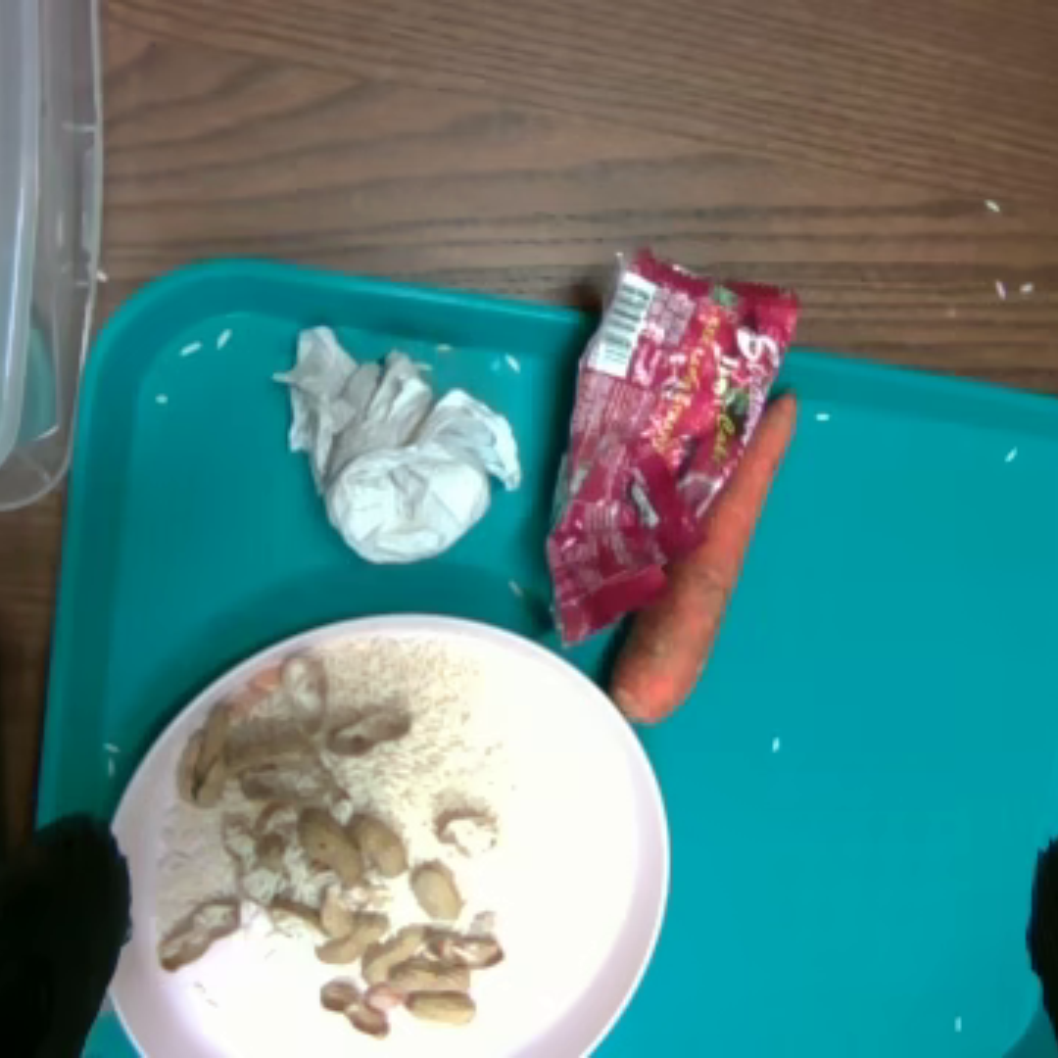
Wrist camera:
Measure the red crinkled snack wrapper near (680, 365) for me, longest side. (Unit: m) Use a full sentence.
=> The estimated length of the red crinkled snack wrapper near (680, 365) is 0.128 metres.
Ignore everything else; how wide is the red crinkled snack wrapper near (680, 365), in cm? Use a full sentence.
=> The physical width of the red crinkled snack wrapper near (680, 365) comes out to 5.7 centimetres.
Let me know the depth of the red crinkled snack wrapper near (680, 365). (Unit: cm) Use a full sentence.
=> Seen from the camera, the red crinkled snack wrapper near (680, 365) lies at a depth of 31.9 centimetres.
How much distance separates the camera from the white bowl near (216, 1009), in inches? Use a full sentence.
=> The distance from the camera to the white bowl near (216, 1009) is 12.5 inches.
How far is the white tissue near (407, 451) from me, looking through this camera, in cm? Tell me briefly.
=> The white tissue near (407, 451) sits 29.8 centimetres from the camera.
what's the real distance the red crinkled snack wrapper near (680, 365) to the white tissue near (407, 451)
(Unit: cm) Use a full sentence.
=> Between the red crinkled snack wrapper near (680, 365) and the white tissue near (407, 451), the distance is 9.5 centimetres.
